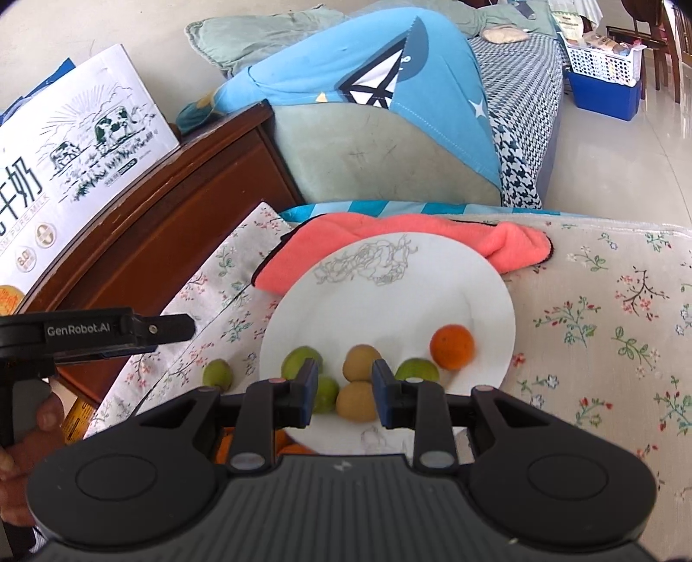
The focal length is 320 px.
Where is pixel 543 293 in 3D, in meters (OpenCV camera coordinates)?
(0.163, 0.002, 0.224)

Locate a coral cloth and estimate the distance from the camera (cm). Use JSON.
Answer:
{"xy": [375, 224], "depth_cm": 33.5}

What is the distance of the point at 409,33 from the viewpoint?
237mm

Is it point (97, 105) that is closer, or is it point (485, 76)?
point (97, 105)

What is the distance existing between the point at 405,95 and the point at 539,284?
233mm

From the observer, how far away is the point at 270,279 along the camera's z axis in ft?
1.087

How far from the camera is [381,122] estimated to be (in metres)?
0.339

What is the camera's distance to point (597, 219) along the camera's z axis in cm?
24.7

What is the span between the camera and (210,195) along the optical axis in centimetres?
39.5

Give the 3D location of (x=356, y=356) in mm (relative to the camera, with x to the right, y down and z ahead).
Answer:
(10, 45, 217)

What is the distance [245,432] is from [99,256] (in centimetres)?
33.9

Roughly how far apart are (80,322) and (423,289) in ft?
0.792

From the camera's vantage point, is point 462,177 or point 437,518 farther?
point 462,177

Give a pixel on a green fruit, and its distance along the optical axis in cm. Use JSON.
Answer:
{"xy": [218, 374], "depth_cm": 27.1}

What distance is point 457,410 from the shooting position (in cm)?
8.6

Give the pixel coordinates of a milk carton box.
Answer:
(73, 143)

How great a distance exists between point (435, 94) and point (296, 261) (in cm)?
23.0

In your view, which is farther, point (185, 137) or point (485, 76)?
point (485, 76)

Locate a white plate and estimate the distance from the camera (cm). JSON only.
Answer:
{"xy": [432, 281], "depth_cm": 26.2}

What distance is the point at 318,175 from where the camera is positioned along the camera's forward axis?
47.0 centimetres

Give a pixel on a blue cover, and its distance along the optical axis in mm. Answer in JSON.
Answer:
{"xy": [421, 94], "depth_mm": 281}

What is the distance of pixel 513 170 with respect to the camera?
385 mm
